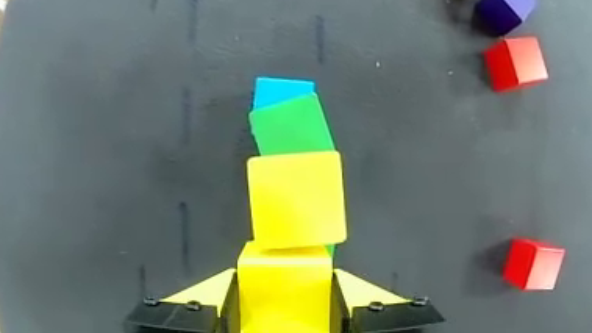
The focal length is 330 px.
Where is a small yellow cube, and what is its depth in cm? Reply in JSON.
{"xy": [285, 283], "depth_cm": 9.8}
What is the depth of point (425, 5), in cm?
19.6
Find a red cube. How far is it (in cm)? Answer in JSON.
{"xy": [534, 260], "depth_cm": 15.3}
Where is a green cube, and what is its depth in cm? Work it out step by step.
Location: (288, 127)
Edge pixels: (256, 140), (325, 120)
Span in the image = sqrt((325 - 256)^2 + (140 - 120)^2) = 72 px
True span: about 3.0 cm
Distance = focal length * true span / span in the image = 330 * 3.0 / 72 = 13.8 cm
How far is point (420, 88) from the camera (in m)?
0.193
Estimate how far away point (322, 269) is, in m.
0.099
